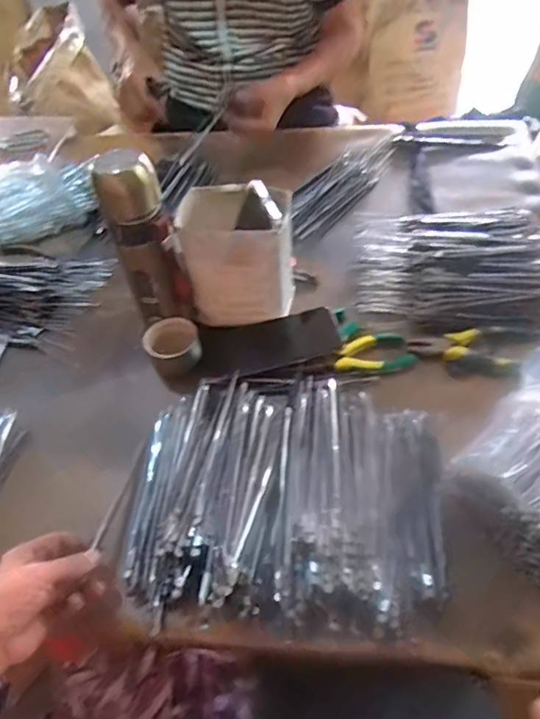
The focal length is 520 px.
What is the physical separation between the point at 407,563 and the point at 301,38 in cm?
98.8

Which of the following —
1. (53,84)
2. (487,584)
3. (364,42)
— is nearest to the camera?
(487,584)

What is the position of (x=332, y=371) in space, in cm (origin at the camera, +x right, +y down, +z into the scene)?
(7.4, 1.4, 61.5)

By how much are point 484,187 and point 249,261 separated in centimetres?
49.4

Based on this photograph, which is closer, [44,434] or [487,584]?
[487,584]

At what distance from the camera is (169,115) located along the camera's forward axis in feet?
3.657

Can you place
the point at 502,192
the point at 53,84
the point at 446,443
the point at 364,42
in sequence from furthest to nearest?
the point at 364,42
the point at 53,84
the point at 502,192
the point at 446,443

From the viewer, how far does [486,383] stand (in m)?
0.613

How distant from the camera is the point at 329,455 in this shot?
20.42 inches

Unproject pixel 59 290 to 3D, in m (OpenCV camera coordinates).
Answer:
(-0.293, -0.097, 0.722)

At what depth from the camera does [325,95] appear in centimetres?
109.1

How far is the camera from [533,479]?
43.9 cm

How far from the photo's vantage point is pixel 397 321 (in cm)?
65.4

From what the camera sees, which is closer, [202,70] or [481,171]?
[481,171]

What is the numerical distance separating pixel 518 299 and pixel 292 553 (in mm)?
438

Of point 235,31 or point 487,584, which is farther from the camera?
point 235,31

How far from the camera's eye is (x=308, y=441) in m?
0.536

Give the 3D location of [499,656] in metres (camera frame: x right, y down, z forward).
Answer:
(0.188, 0.243, 0.423)

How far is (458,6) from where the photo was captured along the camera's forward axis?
79.31 inches

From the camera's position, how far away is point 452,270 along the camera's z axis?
0.670 meters

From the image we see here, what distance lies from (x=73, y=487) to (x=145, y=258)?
0.281m

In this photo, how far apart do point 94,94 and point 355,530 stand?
1375 millimetres

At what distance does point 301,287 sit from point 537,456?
0.381 m
